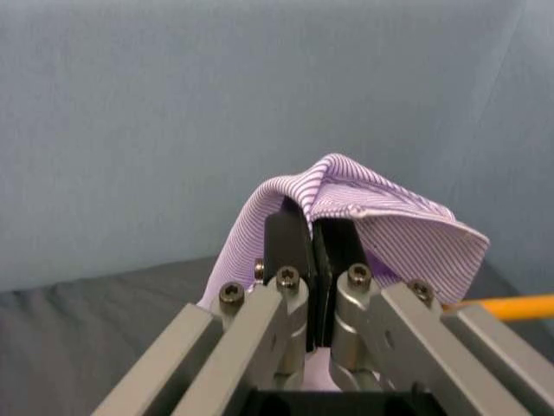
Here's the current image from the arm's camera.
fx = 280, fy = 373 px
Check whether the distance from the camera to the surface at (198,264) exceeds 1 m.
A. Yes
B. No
B
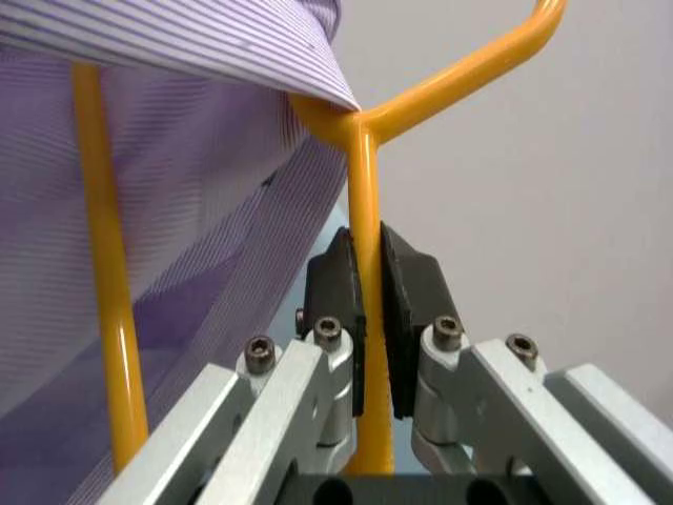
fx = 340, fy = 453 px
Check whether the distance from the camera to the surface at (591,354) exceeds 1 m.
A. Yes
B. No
B
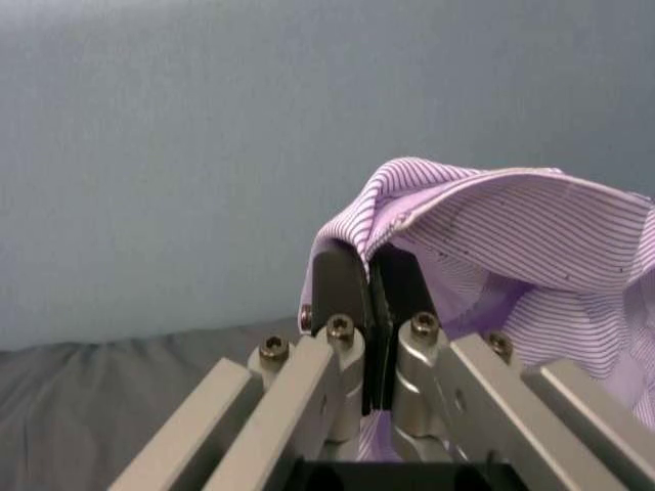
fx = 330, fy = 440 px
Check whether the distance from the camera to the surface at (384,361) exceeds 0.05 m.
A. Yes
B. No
A
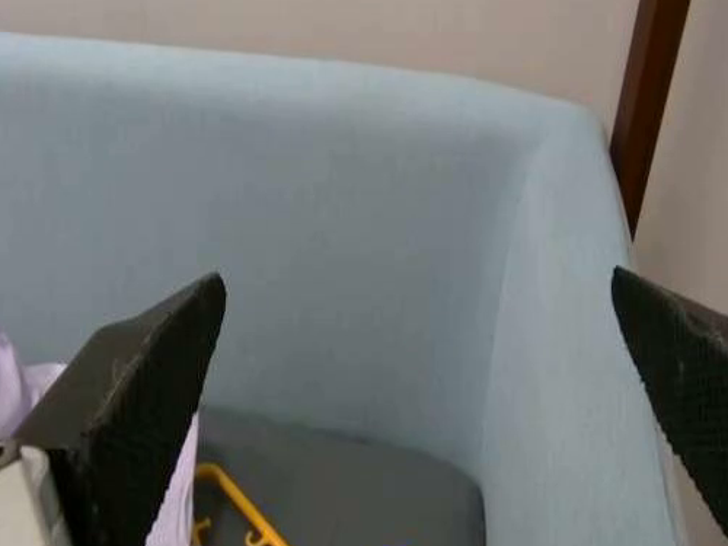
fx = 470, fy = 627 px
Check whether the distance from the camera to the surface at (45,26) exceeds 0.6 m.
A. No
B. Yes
B
